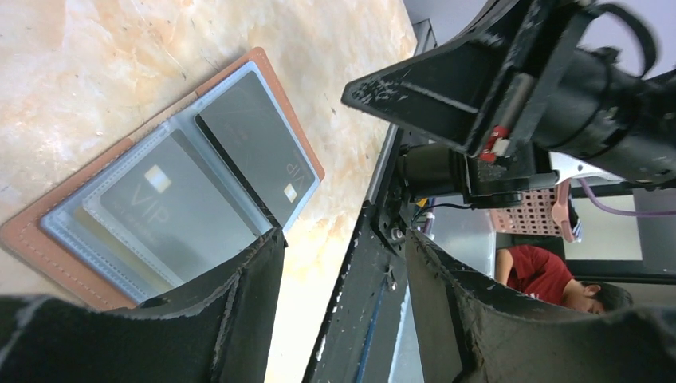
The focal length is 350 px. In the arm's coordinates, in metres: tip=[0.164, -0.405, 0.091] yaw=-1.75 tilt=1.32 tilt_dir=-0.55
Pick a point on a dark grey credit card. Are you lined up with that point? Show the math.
Dark grey credit card: pixel (170, 203)
Where the gripper would land if lowered straight down: (226, 246)
Offset right in the image ≈ -0.042 m
Offset up in the image ≈ 0.016 m
Image right, in the arm's axes = (cos(yaw), sin(yaw)) = (cos(-1.75), sin(-1.75)) = (-0.178, -0.984)
Image up, in the arm's axes = (-sin(yaw), cos(yaw)) = (0.984, -0.178)
Move = offset right × image right + offset up × image up = -0.042 × (-0.178, -0.984) + 0.016 × (0.984, -0.178) = (0.023, 0.038) m
New position = tip + move = (0.164, -0.405) + (0.023, 0.038) = (0.187, -0.367) m
Length of the move = √(0.023² + 0.038²) = 0.044 m
Lined up (within 0.02 m)? 0.044 ≥ 0.02, so no
